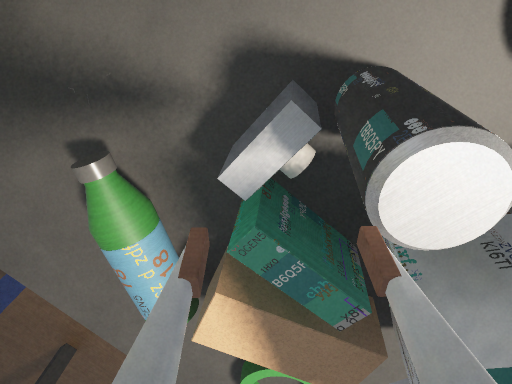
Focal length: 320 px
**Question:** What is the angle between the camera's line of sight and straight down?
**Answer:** 31 deg.

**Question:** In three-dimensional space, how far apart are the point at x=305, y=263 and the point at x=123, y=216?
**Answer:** 6 inches.

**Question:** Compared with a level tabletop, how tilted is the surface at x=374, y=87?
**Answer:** 90 deg.

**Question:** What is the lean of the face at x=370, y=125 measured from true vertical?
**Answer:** 0 deg.

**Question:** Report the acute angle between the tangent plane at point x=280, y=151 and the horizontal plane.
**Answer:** 0 deg.

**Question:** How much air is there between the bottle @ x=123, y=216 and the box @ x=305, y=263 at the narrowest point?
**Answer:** 3 inches.

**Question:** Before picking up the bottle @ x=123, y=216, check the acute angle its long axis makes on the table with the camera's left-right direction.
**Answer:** 75 deg.

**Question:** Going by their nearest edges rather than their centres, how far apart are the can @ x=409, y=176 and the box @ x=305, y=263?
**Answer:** 3 inches.

